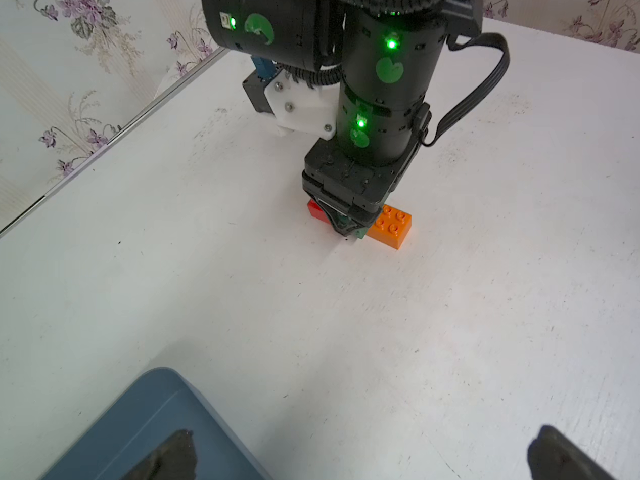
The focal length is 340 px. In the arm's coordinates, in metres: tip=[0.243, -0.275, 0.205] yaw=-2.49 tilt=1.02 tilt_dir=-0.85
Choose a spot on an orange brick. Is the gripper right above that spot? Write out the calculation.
Orange brick: pixel (391, 226)
Where the gripper would land: (394, 462)
Error right in the image ≈ 0.007 m
Error up in the image ≈ 0.190 m
Image right, in the arm's axes = (cos(yaw), sin(yaw)) = (cos(-2.49), sin(-2.49)) = (-0.795, -0.606)
Image up, in the arm's axes = (-sin(yaw), cos(yaw)) = (0.606, -0.795)
Move = error right * image right + error up * image up = 0.007 * (-0.795, -0.606) + 0.190 * (0.606, -0.795) = (0.110, -0.155) m
Target = tip + move = (0.243, -0.275) + (0.110, -0.155) = (0.353, -0.430) m
Length of the move = sqrt(0.110^2 + (-0.155)^2) = 0.190 m
Lined up (within 0.02 m)? 0.190 >= 0.02, so no
